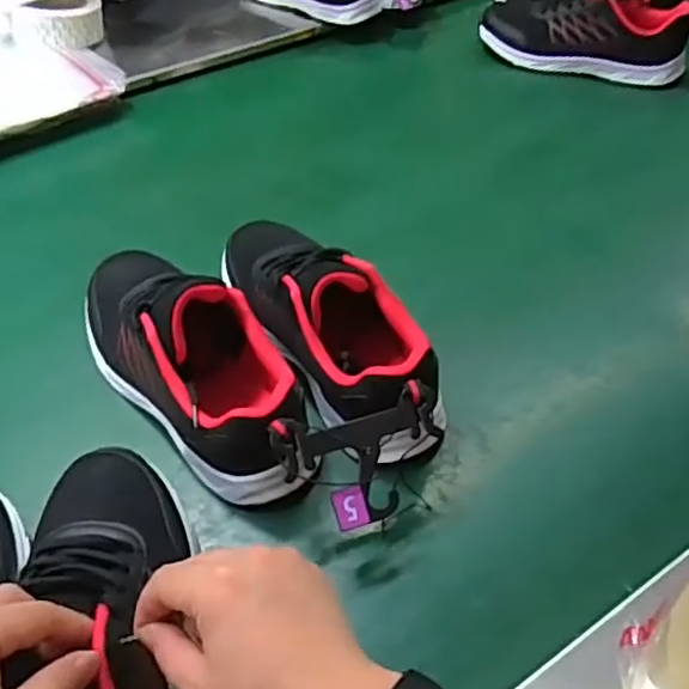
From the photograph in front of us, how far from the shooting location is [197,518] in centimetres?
47.1

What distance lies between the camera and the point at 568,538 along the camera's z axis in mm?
448

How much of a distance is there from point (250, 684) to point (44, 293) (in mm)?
458

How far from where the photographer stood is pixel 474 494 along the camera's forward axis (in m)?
0.48

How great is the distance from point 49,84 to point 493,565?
708 mm

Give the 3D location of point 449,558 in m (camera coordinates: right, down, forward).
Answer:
(0.066, 0.134, 0.449)

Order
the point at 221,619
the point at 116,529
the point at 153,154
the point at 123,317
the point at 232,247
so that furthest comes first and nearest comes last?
the point at 153,154
the point at 232,247
the point at 123,317
the point at 116,529
the point at 221,619

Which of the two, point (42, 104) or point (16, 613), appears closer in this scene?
point (16, 613)

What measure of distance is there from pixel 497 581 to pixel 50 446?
13.04 inches

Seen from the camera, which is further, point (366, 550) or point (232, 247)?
point (232, 247)

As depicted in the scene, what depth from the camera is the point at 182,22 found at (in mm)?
1114

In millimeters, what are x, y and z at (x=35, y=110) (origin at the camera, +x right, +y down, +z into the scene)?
(-338, -255, 783)

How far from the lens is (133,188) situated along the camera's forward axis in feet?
2.41

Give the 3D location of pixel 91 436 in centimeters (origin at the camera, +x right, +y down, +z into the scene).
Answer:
(-18.8, 6.8, 53.3)

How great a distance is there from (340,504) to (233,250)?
10.09 inches

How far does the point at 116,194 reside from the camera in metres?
0.73

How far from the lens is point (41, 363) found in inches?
22.79

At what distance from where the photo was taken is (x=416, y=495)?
1.569ft

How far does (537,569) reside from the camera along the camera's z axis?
1.425ft

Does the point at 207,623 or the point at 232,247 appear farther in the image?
the point at 232,247

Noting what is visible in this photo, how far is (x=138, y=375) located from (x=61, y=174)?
338 mm

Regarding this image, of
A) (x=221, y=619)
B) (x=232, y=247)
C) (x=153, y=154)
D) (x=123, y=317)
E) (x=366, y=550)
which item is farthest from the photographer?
(x=153, y=154)

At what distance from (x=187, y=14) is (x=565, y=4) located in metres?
0.58
